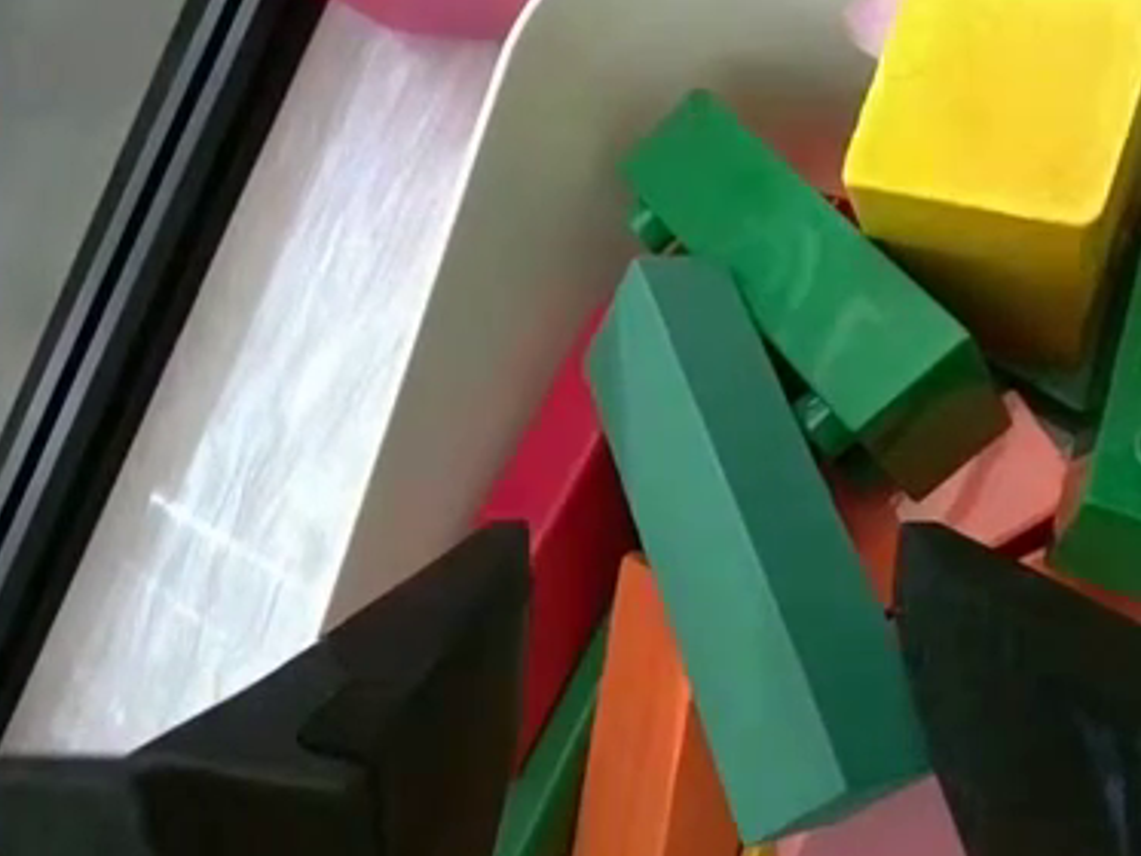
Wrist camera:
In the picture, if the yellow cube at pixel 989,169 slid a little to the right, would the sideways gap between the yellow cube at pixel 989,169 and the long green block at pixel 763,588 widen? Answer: yes
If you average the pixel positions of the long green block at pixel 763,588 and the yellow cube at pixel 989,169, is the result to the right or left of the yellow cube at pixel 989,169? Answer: left
